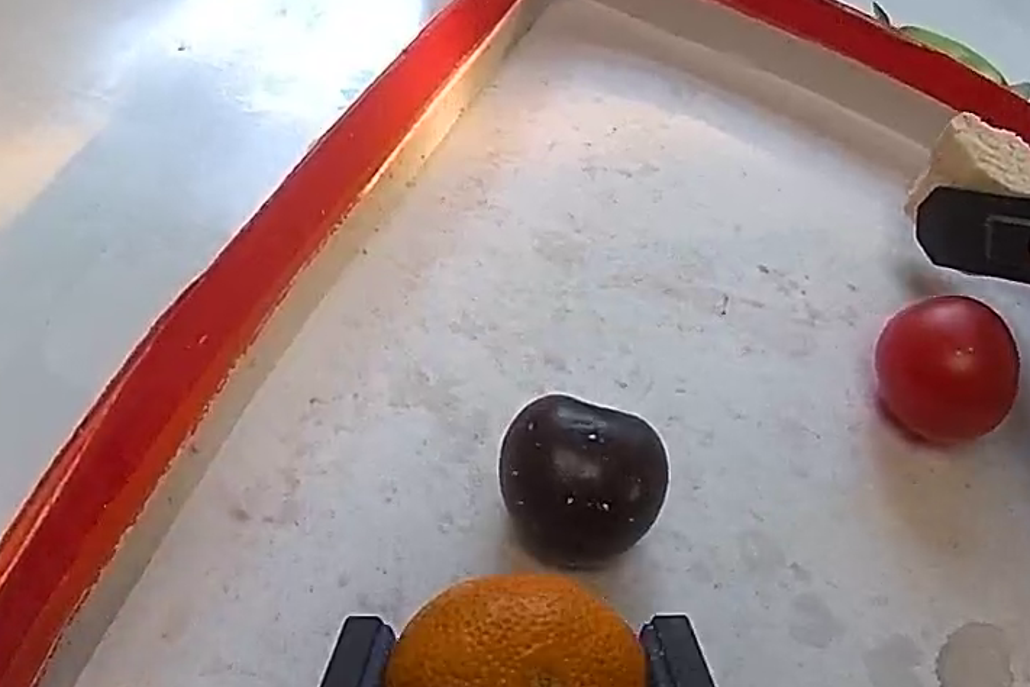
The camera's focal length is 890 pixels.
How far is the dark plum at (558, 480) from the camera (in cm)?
14.8
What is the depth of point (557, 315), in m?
0.185
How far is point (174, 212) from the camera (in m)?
0.184
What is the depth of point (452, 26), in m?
0.193
